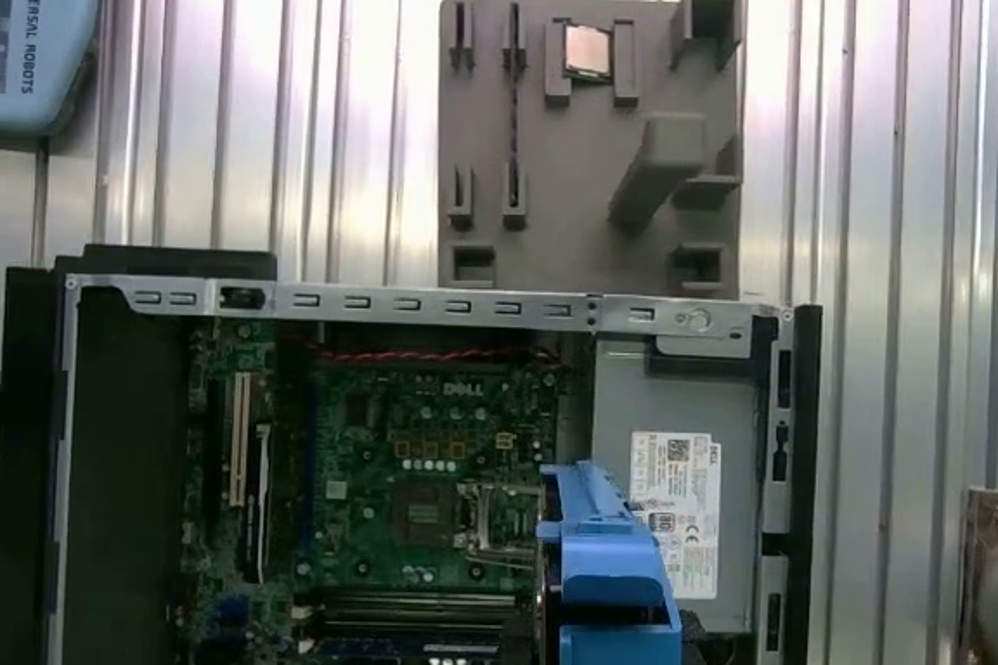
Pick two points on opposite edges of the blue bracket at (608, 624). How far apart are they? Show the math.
Real span ≈ 2.1 cm
Edges: (560, 629), (679, 618)
Span in the image = √((679 − 560)² + (629 − 618)²) = 120 px
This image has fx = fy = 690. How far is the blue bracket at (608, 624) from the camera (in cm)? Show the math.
Depth = focal length × real span / span in the image = 690 × 2.1 / 120 = 12.1 cm
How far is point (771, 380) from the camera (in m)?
0.315
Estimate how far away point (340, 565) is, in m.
0.453
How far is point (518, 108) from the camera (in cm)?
47.4
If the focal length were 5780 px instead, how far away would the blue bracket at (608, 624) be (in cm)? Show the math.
Depth = focal length × real span / span in the image = 5780 × 2.1 / 120 = 101.2 cm
